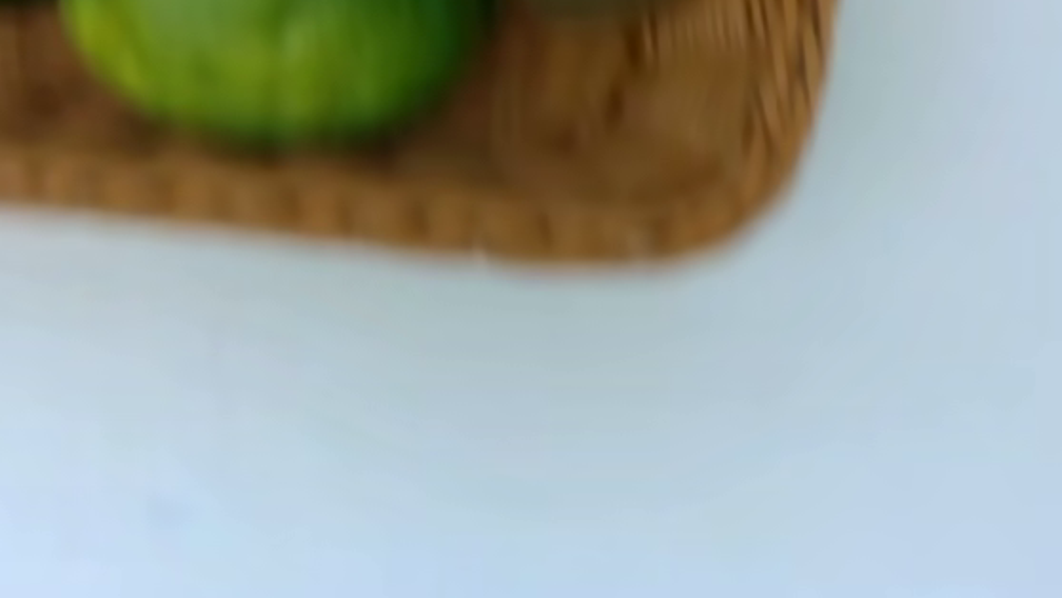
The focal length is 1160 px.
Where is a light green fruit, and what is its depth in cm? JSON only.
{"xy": [275, 52], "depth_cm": 24.4}
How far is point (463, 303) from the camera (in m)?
0.319
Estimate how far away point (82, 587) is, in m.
0.319
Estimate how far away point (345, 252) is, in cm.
31.4
